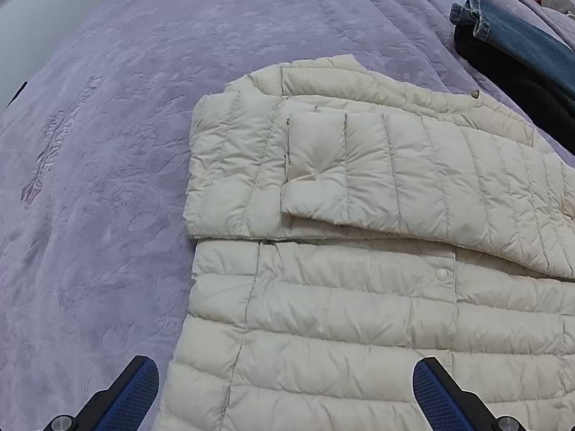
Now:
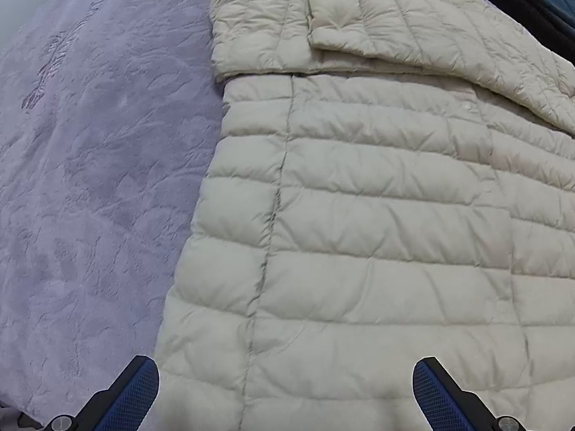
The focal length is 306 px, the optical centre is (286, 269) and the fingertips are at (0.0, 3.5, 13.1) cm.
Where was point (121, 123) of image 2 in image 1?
[104, 264]
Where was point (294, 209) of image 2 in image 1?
[241, 408]
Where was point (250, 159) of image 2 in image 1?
[209, 353]
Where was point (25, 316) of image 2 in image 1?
[32, 421]
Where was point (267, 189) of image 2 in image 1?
[220, 384]
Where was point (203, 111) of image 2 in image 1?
[176, 270]
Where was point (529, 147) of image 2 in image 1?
[503, 315]
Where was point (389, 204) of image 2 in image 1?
[327, 405]
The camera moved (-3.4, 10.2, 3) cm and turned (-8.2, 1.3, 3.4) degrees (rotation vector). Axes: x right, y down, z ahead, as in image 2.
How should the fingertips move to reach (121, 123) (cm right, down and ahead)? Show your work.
Same point in image 1: (104, 264)
Lens distortion: too large to triangulate
Estimated depth ~ 22.8 cm
Right of the camera ~ -15.2 cm
Down from the camera ~ -13.5 cm
Offset = (right, down, depth) - fingertips = (-15.2, -13.5, 22.8) - (0.0, 3.5, 13.1) = (-15.2, -17.0, 9.7) cm
If I closed now, would that point be between the fingertips? no
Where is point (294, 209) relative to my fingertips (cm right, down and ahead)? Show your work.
Same point in image 1: (241, 408)
Lens distortion: too large to triangulate
Estimated depth ~ 16.8 cm
Right of the camera = (x - centre x) * depth / focal length = (294 - 286) * 16.8 / 306 = 0.4 cm
Down from the camera = (y - centre y) * depth / focal length = (209 - 269) * 16.8 / 306 = -3.3 cm
Offset = (right, down, depth) - fingertips = (0.4, -3.3, 16.8) - (0.0, 3.5, 13.1) = (0.4, -6.8, 3.7) cm
If I closed now, would that point be between the fingertips? no
